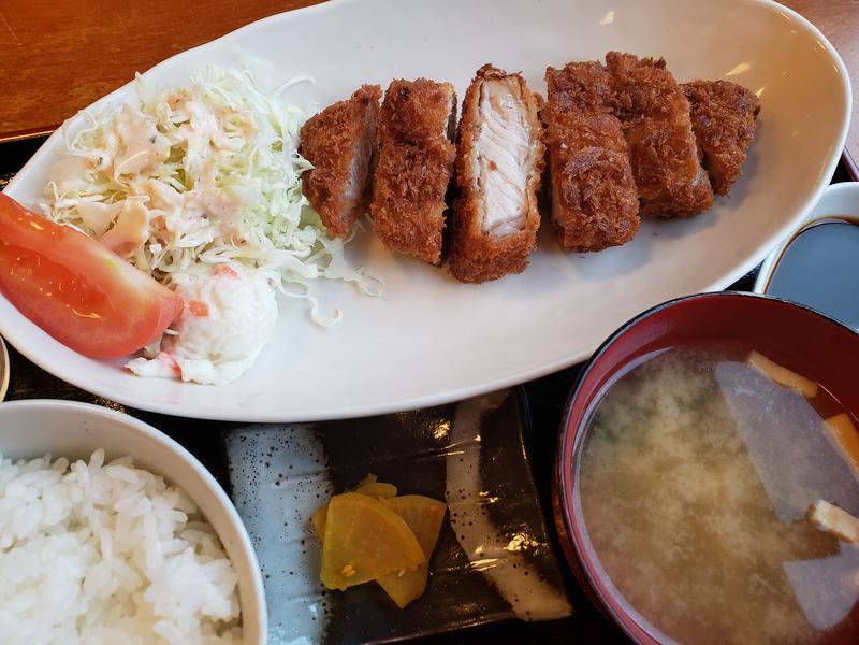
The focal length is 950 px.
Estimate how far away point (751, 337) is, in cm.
28.2
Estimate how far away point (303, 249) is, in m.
0.35
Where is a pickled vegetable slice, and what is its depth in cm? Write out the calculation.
Position in the image: (426, 538)
Edge pixels: (401, 608), (424, 497)
Size in pixels = √((424 − 401)² + (608 − 497)²) = 113 px
Physical size ≈ 3.7 cm
Depth = focal length × physical size ÷ size in pixels = 950 × 3.7 ÷ 113 = 31.1 cm
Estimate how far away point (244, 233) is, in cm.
33.7
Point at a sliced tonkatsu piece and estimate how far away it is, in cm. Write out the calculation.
Position in the image: (495, 178)
Edge pixels: (486, 280), (504, 71)
Size in pixels = √((504 − 486)² + (280 − 71)²) = 210 px
Physical size ≈ 7.5 cm
Depth = focal length × physical size ÷ size in pixels = 950 × 7.5 ÷ 210 = 33.9 cm
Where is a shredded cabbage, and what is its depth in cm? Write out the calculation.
Position in the image: (199, 184)
Edge pixels: (67, 139), (373, 281)
Size in pixels = √((373 − 67)² + (281 − 139)²) = 337 px
Physical size ≈ 12.0 cm
Depth = focal length × physical size ÷ size in pixels = 950 × 12.0 ÷ 337 = 33.8 cm
